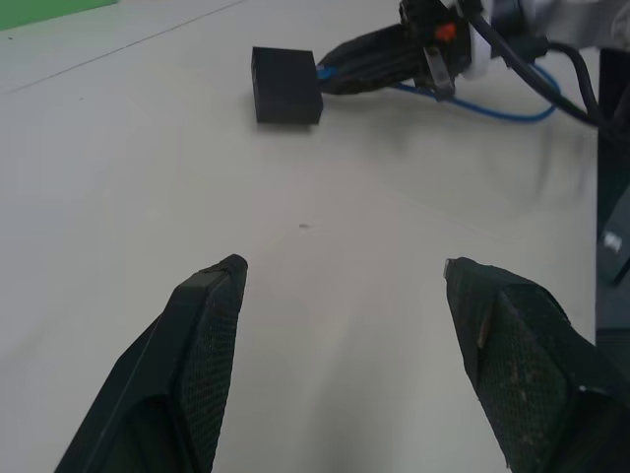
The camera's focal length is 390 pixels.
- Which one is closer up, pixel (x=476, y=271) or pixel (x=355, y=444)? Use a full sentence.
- Of pixel (x=355, y=444) and pixel (x=476, y=271), the one nearer the lens is pixel (x=476, y=271).
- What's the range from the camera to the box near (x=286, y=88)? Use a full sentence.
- From the viewpoint of this photo, the box near (x=286, y=88) is 26 centimetres away.
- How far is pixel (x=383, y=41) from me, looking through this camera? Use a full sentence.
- Along the camera's viewing axis, pixel (x=383, y=41) is 26 centimetres out.
